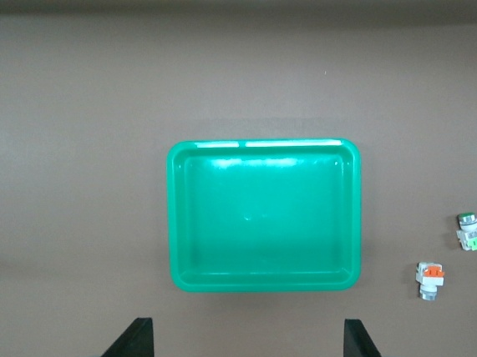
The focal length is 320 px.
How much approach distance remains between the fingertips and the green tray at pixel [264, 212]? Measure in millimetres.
423 mm.

